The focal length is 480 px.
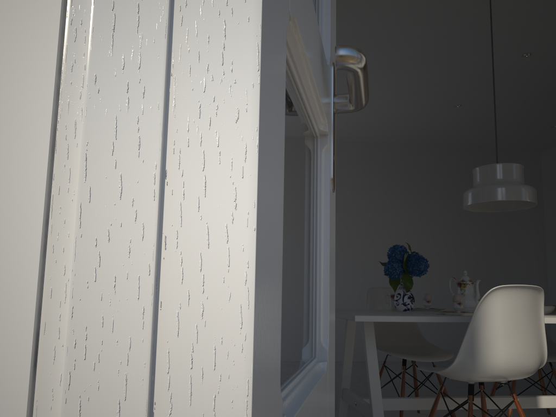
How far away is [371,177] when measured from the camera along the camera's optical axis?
18.9 ft

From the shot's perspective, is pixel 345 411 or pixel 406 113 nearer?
pixel 345 411

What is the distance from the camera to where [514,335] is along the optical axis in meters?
1.91

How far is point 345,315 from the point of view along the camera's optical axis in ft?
7.26

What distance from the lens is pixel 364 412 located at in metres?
2.29

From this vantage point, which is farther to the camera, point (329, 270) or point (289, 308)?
point (289, 308)

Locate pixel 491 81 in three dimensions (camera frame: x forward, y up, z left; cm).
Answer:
(412, 125, -183)

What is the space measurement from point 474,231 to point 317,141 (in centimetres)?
563

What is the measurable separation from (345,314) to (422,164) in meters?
4.10

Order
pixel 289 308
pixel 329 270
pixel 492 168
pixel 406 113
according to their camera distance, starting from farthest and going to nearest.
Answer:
pixel 289 308 > pixel 406 113 > pixel 492 168 > pixel 329 270

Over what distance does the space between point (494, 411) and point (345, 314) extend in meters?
1.68

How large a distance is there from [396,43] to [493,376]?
98.8 inches

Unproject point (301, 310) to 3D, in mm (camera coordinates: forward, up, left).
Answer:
(5425, -936, -266)

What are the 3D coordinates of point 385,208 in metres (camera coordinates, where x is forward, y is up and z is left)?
(5.72, 0.23, -1.28)

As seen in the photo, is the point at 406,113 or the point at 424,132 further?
the point at 424,132

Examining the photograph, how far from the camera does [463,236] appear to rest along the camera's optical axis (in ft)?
19.1

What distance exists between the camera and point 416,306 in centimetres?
562

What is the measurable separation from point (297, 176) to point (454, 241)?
2055 millimetres

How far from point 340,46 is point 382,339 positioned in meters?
2.68

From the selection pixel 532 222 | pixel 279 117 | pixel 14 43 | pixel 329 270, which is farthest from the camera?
pixel 532 222

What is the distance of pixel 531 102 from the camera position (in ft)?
14.9

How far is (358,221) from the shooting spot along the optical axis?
565 cm

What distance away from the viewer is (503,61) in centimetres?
376
